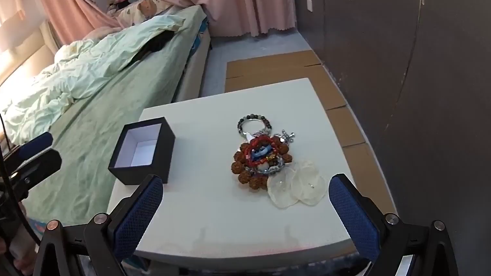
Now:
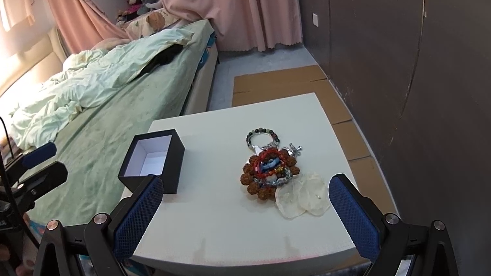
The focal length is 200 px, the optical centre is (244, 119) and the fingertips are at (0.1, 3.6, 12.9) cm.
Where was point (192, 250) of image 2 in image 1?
[189, 242]
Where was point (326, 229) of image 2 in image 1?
[320, 219]
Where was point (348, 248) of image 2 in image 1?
[344, 240]
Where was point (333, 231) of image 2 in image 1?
[328, 222]
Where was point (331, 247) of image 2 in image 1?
[327, 239]
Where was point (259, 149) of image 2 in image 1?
[251, 136]
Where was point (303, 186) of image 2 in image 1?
[296, 174]
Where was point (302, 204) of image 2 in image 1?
[295, 194]
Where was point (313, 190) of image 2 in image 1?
[306, 178]
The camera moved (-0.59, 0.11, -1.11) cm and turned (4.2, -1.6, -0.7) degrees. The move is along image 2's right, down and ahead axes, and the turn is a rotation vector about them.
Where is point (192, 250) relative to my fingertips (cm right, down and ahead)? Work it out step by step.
In image 1: (189, 242)
Lens distortion: too large to triangulate
Depth by eye ≈ 23.9 cm
Right of the camera ≈ -7.7 cm
Down from the camera ≈ 19.2 cm
Offset = (right, down, depth) - fingertips = (-7.7, 19.2, 23.9) - (0.1, 3.6, 12.9) = (-7.8, 15.6, 11.0) cm
Between the fingers? no
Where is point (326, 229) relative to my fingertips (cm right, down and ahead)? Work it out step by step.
In image 1: (320, 219)
Lens distortion: too large to triangulate
Depth by eye ≈ 22.7 cm
Right of the camera ≈ 11.1 cm
Down from the camera ≈ 15.1 cm
Offset = (right, down, depth) - fingertips = (11.1, 15.1, 22.7) - (0.1, 3.6, 12.9) = (11.0, 11.5, 9.8) cm
Between the fingers? no
